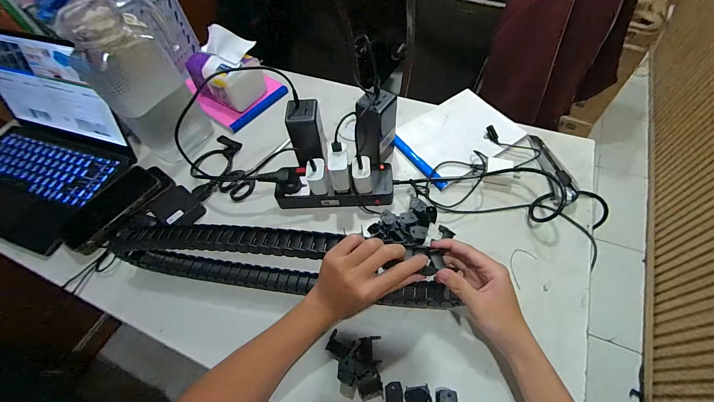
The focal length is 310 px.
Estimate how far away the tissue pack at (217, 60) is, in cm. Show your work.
Edges: (191, 56), (265, 92)
Physical size ≈ 17.6 cm
Size in the image = √((265 − 191)² + (92 − 56)²) = 82 px
Distance = focal length × physical size ÷ size in the image = 310 × 17.6 ÷ 82 = 66.5 cm
